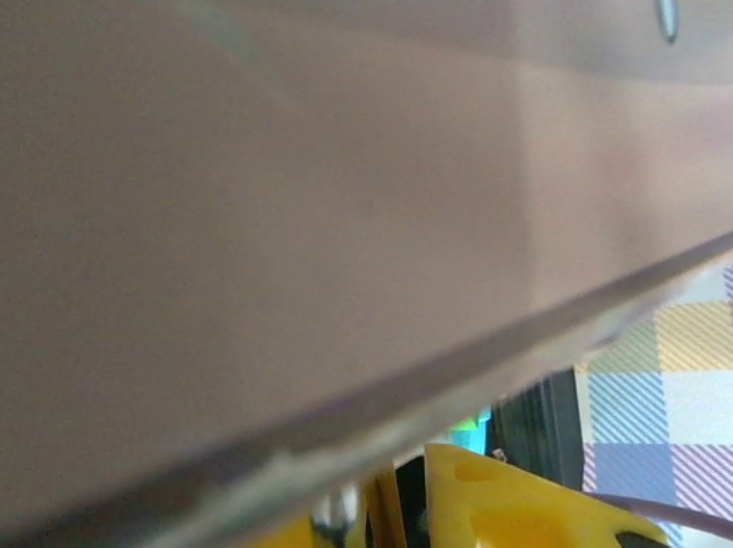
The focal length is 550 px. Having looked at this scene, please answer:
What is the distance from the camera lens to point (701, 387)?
660 millimetres

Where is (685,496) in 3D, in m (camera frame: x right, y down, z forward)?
(0.372, 0.260, 0.626)

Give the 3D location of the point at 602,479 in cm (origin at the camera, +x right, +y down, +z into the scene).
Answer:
(29.1, 25.4, 66.8)

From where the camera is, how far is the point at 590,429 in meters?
0.695

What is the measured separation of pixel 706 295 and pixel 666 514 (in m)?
0.277

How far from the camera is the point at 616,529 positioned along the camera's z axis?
0.063 m

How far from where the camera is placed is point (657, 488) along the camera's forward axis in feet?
2.103

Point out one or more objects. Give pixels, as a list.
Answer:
- shackle [334, 534]

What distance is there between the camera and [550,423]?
43.2cm

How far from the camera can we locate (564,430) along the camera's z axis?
48.3cm

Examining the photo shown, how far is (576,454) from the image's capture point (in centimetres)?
53.6

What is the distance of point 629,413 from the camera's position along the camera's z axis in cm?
68.3

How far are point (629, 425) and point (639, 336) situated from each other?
0.116m
